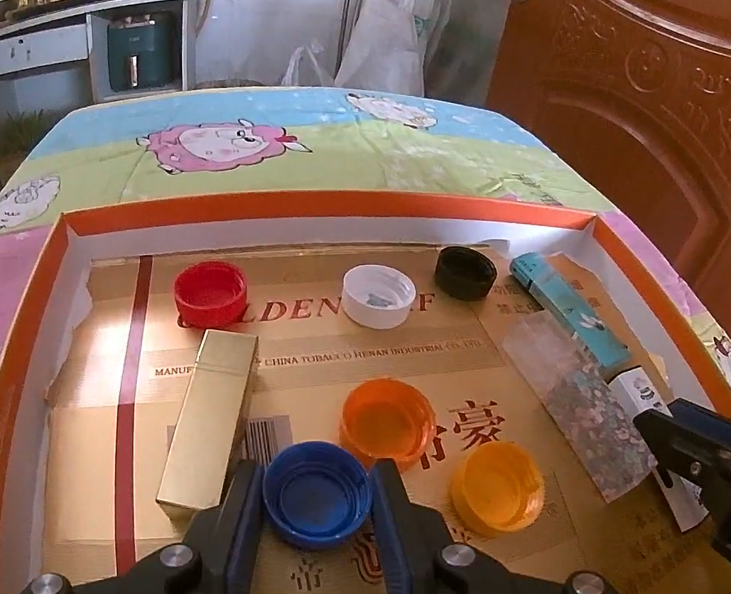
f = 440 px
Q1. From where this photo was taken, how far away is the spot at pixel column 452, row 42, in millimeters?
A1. That's 1345 mm.

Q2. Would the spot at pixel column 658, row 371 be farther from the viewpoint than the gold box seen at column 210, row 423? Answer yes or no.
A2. yes

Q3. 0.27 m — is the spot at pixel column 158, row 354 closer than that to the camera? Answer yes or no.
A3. yes

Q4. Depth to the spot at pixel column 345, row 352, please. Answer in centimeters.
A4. 16.7 cm.

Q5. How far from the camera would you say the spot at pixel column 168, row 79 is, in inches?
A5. Its depth is about 51.5 in.

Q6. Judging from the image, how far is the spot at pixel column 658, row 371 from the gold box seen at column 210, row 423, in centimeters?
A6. Looks like 22.1 cm.

